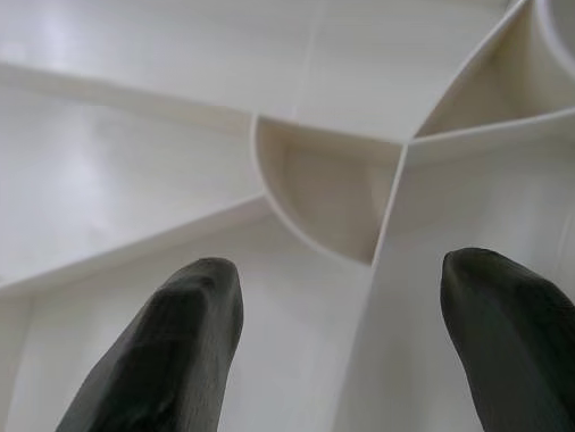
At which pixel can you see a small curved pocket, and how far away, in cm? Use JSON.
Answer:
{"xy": [327, 193], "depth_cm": 12.2}

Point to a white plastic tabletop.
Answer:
[107, 177]

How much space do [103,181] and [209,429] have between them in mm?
99

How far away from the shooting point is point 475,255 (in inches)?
3.58

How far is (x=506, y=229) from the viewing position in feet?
0.38

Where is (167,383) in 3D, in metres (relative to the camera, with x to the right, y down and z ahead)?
(-0.016, 0.022, 0.061)

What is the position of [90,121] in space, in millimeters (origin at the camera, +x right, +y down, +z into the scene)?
(-66, -32, 158)

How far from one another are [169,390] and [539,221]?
98mm

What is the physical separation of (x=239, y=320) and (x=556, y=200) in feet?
0.28

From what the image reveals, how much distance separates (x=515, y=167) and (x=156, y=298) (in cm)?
9.3

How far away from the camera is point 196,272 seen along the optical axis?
87 mm

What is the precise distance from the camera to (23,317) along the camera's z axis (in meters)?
0.15

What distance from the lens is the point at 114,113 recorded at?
158 millimetres

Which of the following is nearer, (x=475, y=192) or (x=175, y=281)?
(x=175, y=281)

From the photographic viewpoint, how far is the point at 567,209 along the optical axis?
11.3 centimetres

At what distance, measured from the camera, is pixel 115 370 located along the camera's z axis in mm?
62

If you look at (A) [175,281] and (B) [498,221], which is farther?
(B) [498,221]

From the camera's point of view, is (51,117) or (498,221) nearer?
(498,221)

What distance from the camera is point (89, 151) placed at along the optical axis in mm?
156
